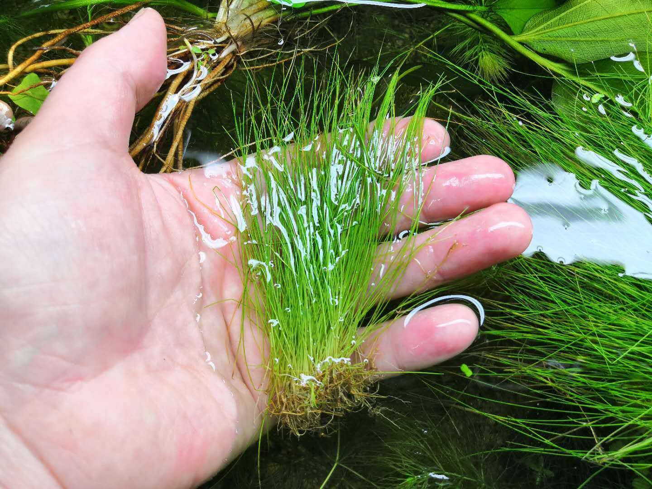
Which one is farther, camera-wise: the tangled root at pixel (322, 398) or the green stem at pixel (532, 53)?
green stem
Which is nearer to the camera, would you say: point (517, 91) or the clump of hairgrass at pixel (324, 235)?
clump of hairgrass at pixel (324, 235)
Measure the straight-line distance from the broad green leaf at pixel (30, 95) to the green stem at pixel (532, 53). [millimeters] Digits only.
170
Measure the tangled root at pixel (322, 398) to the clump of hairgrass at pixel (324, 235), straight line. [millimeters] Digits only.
49
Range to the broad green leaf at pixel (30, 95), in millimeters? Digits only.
219
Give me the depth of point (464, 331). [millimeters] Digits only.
203
